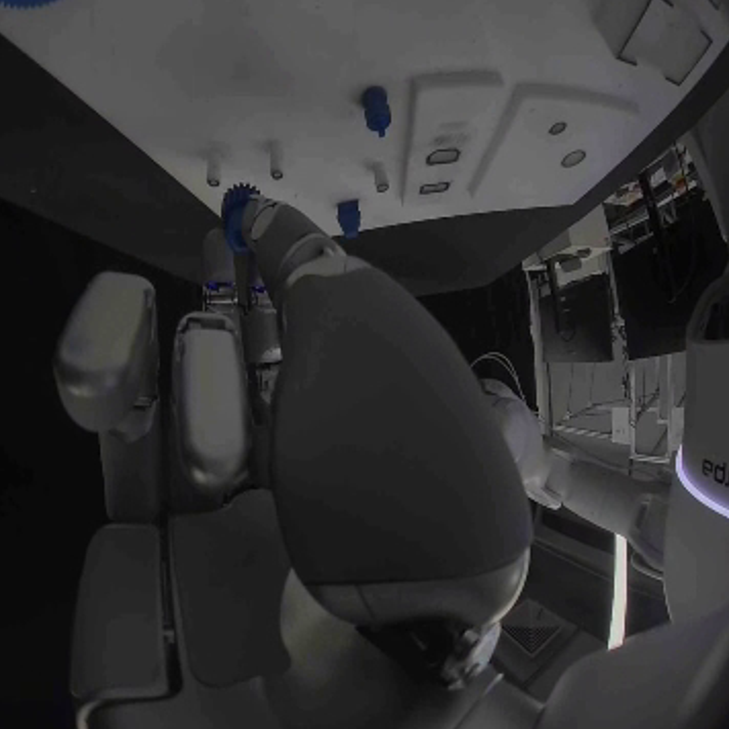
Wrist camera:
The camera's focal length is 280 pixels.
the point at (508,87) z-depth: 11.8cm
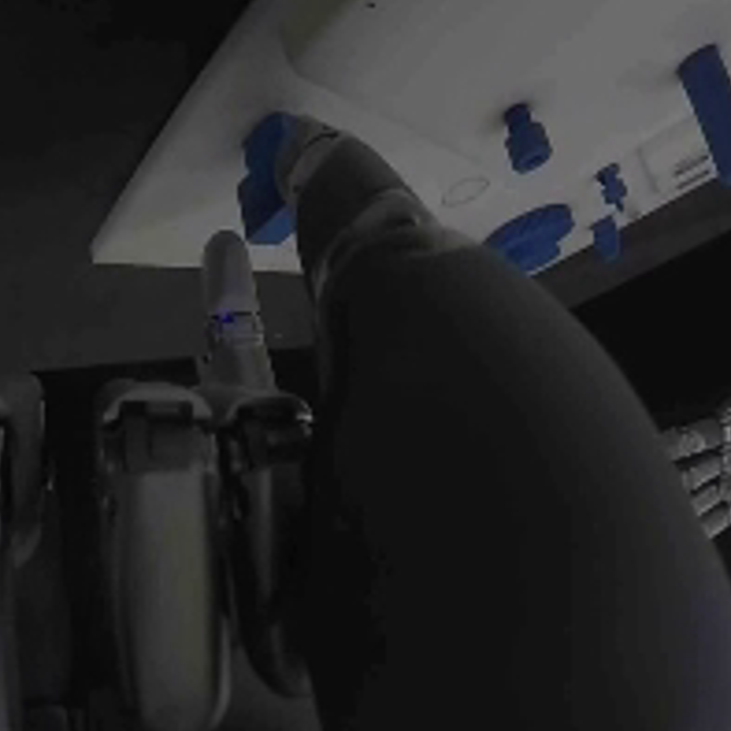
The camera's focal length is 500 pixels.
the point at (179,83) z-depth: 12.2cm
